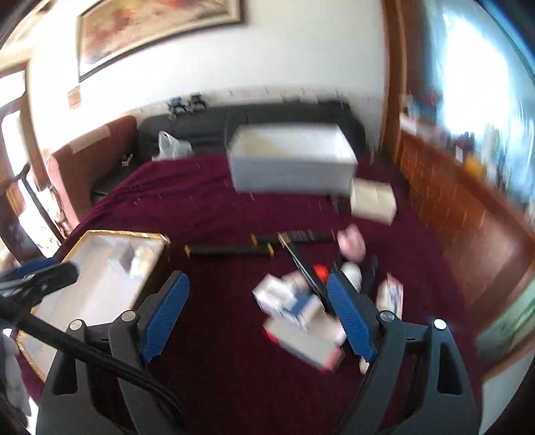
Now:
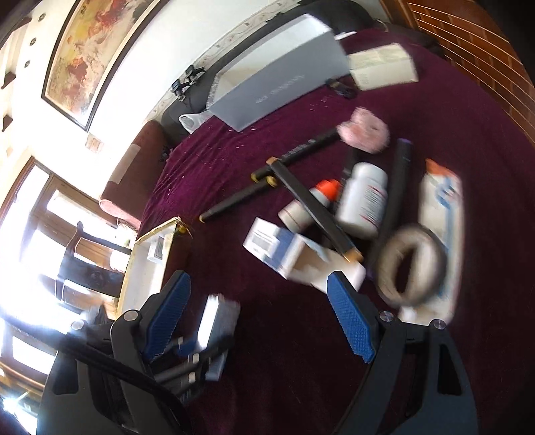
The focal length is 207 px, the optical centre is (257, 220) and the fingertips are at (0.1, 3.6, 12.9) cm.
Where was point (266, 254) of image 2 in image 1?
[284, 306]
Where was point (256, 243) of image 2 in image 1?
[271, 293]
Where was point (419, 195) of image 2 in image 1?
[378, 293]
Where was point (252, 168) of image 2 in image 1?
[250, 231]
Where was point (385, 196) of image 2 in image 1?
[359, 288]
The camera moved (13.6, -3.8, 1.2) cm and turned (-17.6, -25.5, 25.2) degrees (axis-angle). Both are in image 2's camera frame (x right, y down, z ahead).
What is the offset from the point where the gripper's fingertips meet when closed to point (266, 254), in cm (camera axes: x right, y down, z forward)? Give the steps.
In image 1: (284, 306)
Lens distortion: small
With the camera's turn undone = (284, 306) rotated by (17.6, 25.5, -25.2) degrees = (410, 205)
Parallax in x = 410 - 266 = 144 px
Pixels from centre = 410 - 257 = 153 px
Depth = (focal length * move right - pixels from centre * move ahead) / parallax = (207 * 13.6 - 153 * 1.2) / 144 = (2815.2 - 183.6) / 144 = 2631.6 / 144 = 18.3 cm
Right of the camera = (x - centre x) * depth / focal length = (266 - 257) * 18.3 / 207 = 0.8 cm
Down from the camera = (y - centre y) * depth / focal length = (254 - 220) * 18.3 / 207 = 3.0 cm
Offset = (right, down, depth) - fingertips = (0.8, 3.0, 18.3) - (0.1, 3.6, 12.9) = (0.7, -0.6, 5.4) cm
Would closing now pinch that exact spot? no
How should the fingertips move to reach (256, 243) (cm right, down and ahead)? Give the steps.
In image 1: (271, 293)
Lens distortion: small
With the camera's turn undone = (271, 293) rotated by (17.6, 25.5, -25.2) degrees = (388, 198)
Parallax in x = 388 - 256 = 132 px
Pixels from centre = 388 - 257 = 131 px
Depth = (focal length * move right - pixels from centre * move ahead) / parallax = (207 * 13.6 - 131 * 1.2) / 132 = (2815.2 - 157.2) / 132 = 2658 / 132 = 20.1 cm
Right of the camera = (x - centre x) * depth / focal length = (256 - 257) * 20.1 / 207 = -0.1 cm
Down from the camera = (y - centre y) * depth / focal length = (243 - 220) * 20.1 / 207 = 2.2 cm
Offset = (right, down, depth) - fingertips = (-0.1, 2.2, 20.1) - (0.1, 3.6, 12.9) = (-0.2, -1.4, 7.2) cm
Would closing now pinch that exact spot? no
